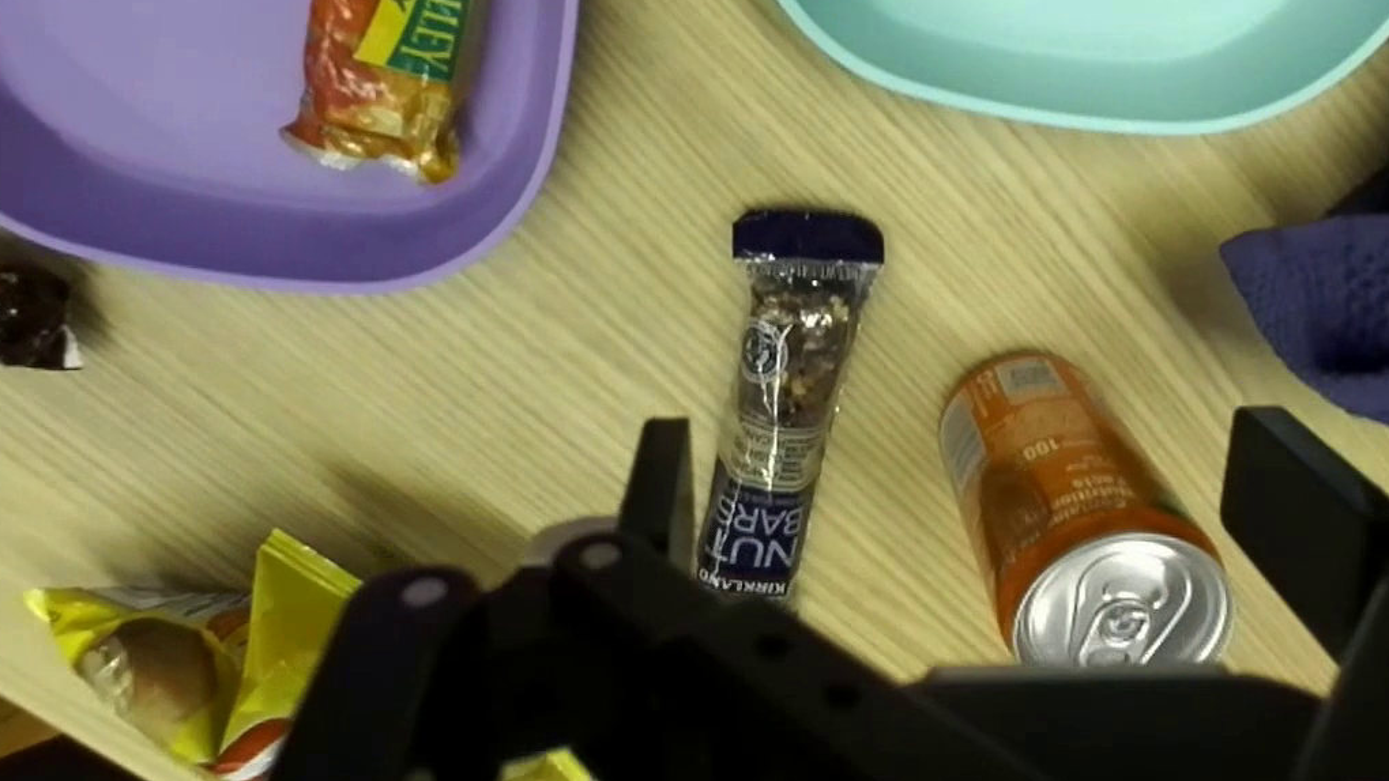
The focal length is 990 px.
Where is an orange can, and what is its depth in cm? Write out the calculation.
Location: (1076, 501)
Edges: (973, 551), (1165, 489)
Apparent size = sqrt((1165 - 973)^2 + (551 - 489)^2) = 202 px
Actual size ≈ 5.1 cm
Depth = focal length * actual size / apparent size = 990 * 5.1 / 202 = 25.0 cm
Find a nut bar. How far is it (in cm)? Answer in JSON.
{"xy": [778, 407], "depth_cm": 30.7}
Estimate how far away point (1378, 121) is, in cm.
29.8
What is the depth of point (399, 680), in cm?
9.0
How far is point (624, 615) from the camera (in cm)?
9.9
